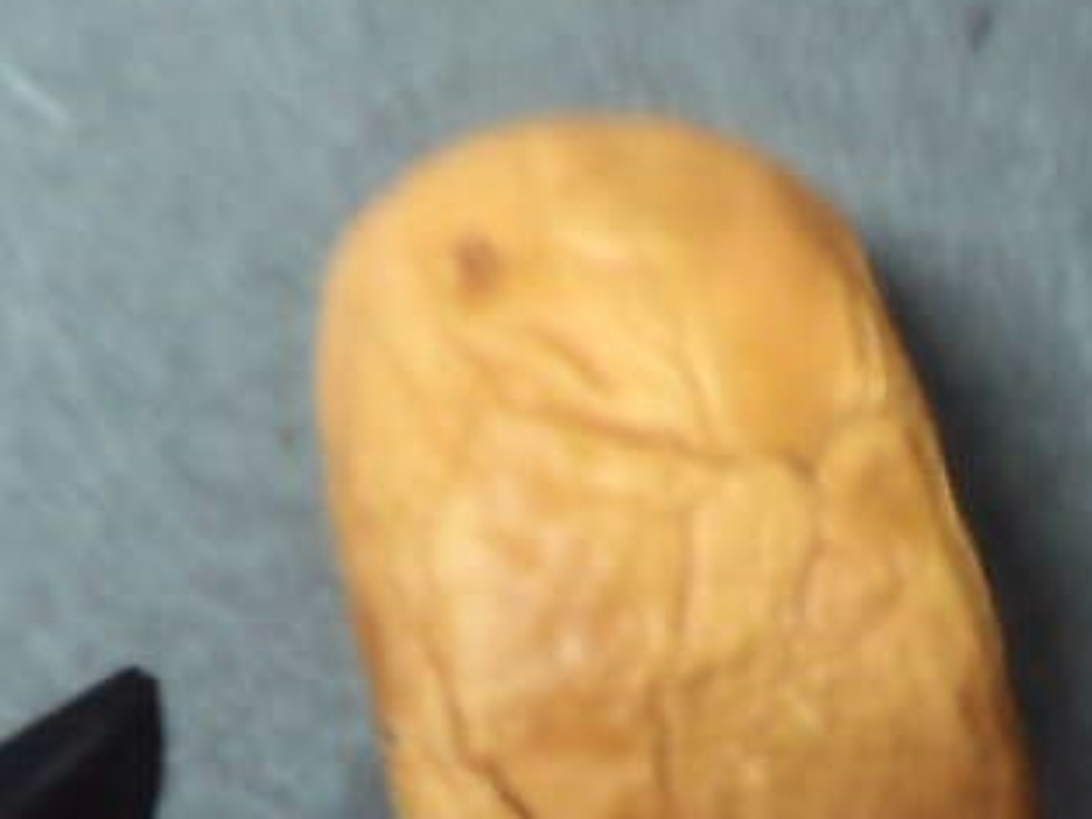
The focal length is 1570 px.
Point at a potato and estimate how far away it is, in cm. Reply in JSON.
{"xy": [680, 659], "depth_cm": 10.6}
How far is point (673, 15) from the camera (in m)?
0.164
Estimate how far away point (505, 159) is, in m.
0.125
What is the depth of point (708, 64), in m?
0.163
